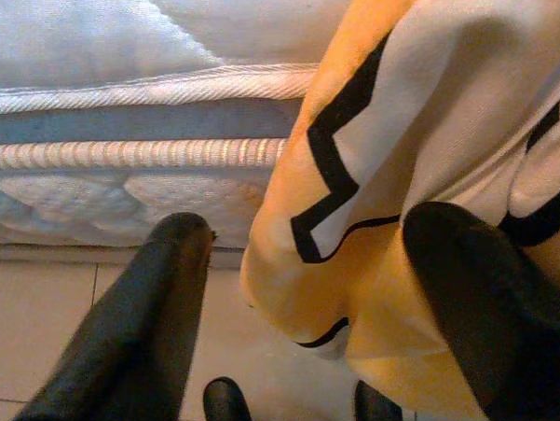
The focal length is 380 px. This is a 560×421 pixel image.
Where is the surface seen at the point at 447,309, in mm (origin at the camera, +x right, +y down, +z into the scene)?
(38, 23, 86)

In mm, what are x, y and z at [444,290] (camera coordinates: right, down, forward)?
(38, 18, 86)

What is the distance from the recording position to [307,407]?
562 millimetres

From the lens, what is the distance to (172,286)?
2.71 inches

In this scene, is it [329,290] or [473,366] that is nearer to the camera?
[473,366]

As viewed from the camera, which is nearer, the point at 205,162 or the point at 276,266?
the point at 276,266

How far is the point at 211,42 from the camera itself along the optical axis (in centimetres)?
11.7

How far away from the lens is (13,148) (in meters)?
0.19

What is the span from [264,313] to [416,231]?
7.5 centimetres

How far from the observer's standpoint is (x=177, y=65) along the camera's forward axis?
4.98 inches

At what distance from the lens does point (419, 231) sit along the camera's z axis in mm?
92

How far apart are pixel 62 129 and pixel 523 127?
0.18 m

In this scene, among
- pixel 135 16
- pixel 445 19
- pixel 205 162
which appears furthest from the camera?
pixel 205 162

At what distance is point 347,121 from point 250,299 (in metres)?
0.09

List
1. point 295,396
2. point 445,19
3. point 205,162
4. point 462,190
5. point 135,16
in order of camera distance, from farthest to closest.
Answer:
point 295,396 > point 205,162 > point 135,16 > point 462,190 > point 445,19

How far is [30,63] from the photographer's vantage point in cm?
13.8

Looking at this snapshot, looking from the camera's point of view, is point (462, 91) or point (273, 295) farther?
point (273, 295)

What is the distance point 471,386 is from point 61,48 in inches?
6.17

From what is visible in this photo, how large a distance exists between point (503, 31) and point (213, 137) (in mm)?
113

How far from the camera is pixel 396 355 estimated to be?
0.12 metres

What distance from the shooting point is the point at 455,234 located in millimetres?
80

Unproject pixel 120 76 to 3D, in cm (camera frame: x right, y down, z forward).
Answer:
(-5.7, -4.8, 13.4)
